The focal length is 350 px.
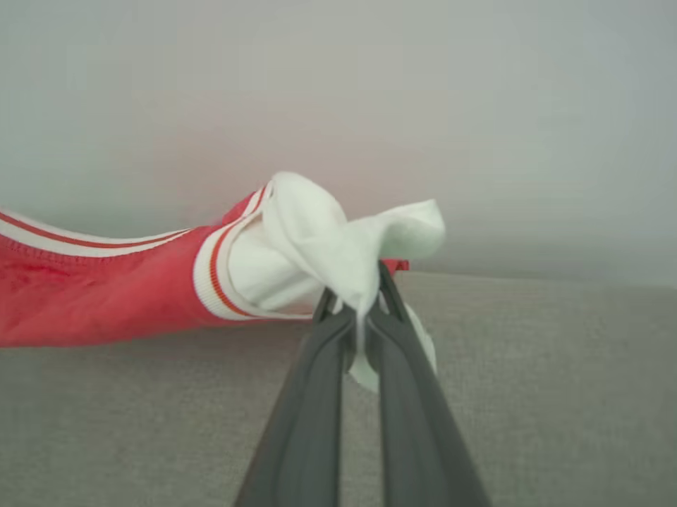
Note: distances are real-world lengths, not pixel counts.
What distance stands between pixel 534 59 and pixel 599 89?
7.1 cm

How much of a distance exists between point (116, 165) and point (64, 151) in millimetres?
67

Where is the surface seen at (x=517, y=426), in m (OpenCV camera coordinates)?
(0.110, 0.106, 0.204)

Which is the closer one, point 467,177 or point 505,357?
point 505,357

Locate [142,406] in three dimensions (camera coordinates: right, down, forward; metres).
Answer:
(-0.132, 0.104, 0.236)

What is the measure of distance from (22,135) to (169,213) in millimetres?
194

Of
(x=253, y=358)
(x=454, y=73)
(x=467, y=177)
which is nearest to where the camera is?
(x=253, y=358)

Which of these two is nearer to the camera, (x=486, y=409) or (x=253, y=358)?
(x=486, y=409)

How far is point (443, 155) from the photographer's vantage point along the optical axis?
37.3 cm

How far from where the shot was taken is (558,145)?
34.4cm

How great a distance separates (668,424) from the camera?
0.195 metres

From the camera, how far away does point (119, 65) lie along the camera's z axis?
350 mm

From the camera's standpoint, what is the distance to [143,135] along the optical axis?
0.409 metres

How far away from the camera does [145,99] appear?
1.228 feet

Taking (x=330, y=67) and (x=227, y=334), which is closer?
(x=227, y=334)

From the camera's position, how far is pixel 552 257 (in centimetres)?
46.0

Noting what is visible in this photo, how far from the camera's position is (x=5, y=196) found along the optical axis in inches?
20.63

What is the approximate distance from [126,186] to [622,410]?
1.881ft

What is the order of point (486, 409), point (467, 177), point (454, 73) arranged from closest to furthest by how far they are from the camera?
point (486, 409) → point (454, 73) → point (467, 177)

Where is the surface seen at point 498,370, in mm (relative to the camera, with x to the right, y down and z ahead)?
(110, 80, 231)

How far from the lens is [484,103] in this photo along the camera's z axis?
1.067ft

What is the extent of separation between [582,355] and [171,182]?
480mm

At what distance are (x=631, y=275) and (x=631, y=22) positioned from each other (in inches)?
14.01
